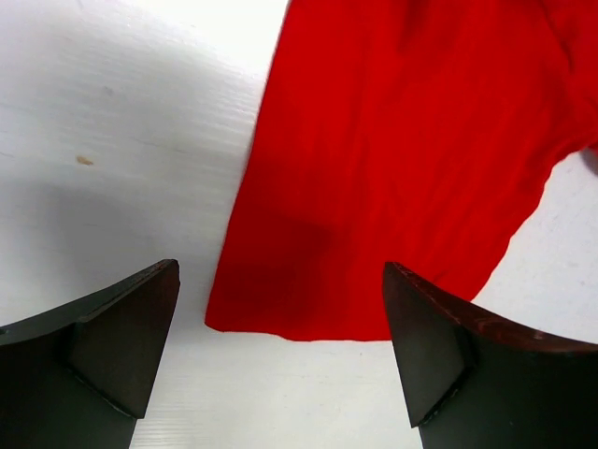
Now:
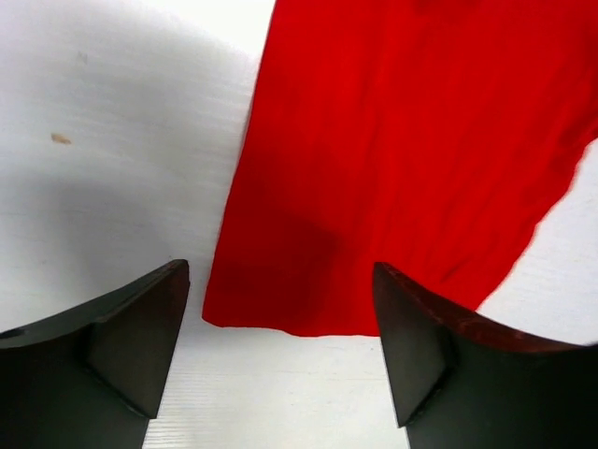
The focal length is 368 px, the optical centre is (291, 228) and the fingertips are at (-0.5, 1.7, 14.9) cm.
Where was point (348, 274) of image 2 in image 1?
[340, 281]
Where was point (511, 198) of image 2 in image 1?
[487, 214]
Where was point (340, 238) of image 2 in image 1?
[334, 246]
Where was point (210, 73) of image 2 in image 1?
[220, 103]
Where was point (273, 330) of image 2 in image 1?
[270, 335]
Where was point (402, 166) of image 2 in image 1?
[388, 181]
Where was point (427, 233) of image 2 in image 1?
[413, 242]
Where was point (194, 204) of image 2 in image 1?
[200, 218]
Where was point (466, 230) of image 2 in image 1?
[448, 241]
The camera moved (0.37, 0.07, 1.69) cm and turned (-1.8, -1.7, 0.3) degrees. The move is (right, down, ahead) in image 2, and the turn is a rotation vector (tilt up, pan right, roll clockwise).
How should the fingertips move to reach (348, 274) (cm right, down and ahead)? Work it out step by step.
Same point in image 1: (340, 281)
Lens distortion: small
With the camera's turn undone = (340, 281) rotated by (1.8, 1.7, -0.3) degrees = (351, 269)
Shift in y = 269 - 274 = -5 px, too small to triangulate
Estimated depth: about 18.7 cm
Right of the camera = (x - centre x) * depth / focal length = (348 - 291) * 18.7 / 368 = 2.9 cm
Down from the camera = (y - centre y) * depth / focal length = (274 - 228) * 18.7 / 368 = 2.3 cm
From the fingertips = (right, down, depth) - fingertips = (2.9, 2.3, 18.7) - (-0.5, 1.7, 14.9) = (3.4, 0.6, 3.8) cm
If I closed now, would that point be between the fingertips? no
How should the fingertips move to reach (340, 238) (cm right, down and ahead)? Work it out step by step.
Same point in image 1: (334, 246)
Lens distortion: small
With the camera's turn undone = (334, 246) rotated by (1.8, 1.7, -0.3) degrees = (345, 234)
Shift in x = 345 - 340 = 5 px, too small to triangulate
Estimated depth: about 17.5 cm
Right of the camera = (x - centre x) * depth / focal length = (340 - 291) * 17.5 / 368 = 2.3 cm
Down from the camera = (y - centre y) * depth / focal length = (238 - 228) * 17.5 / 368 = 0.5 cm
From the fingertips = (right, down, depth) - fingertips = (2.3, 0.5, 17.5) - (-0.5, 1.7, 14.9) = (2.8, -1.2, 2.6) cm
If I closed now, would that point be between the fingertips? no
